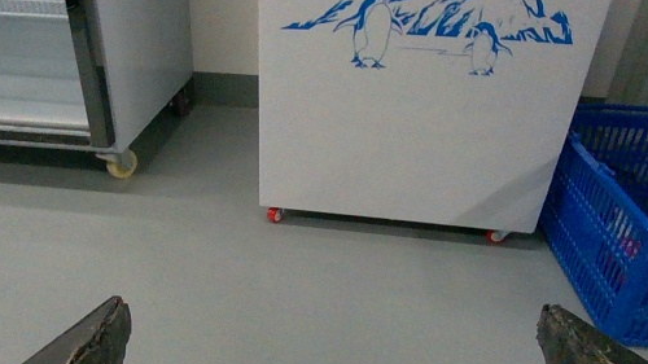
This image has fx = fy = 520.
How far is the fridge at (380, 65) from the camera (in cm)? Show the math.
Physical size ≈ 49.1 cm
Endpoints: (259, 65), (589, 65)
Size in pixels = 589 - 259 = 330 px
Distance = focal length · physical size / size in pixels = 520 · 49.1 / 330 = 77.4 cm
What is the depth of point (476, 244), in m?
0.959
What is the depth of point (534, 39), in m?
0.741
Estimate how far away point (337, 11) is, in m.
0.758
